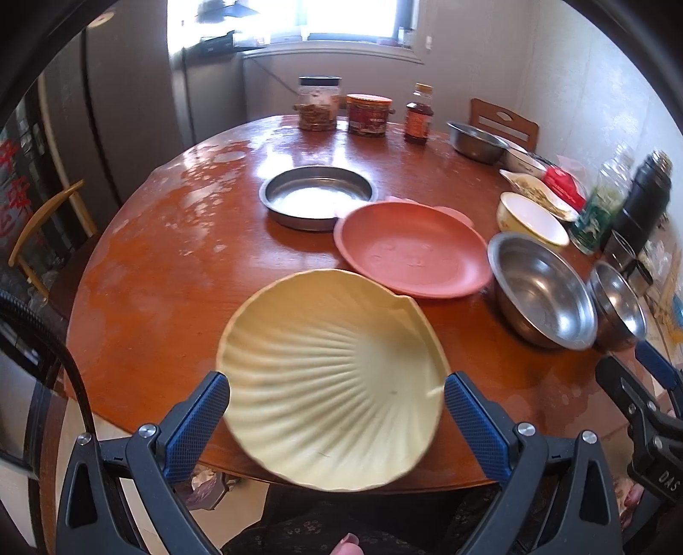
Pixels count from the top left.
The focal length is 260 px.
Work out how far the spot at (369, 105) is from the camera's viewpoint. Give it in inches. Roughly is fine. 18 inches
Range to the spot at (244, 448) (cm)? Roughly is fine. 12 centimeters
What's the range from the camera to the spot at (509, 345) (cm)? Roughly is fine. 20 centimeters
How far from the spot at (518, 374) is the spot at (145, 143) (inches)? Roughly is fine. 47 inches
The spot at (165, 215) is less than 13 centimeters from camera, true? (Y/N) N
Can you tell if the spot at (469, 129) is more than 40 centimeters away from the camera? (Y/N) Y
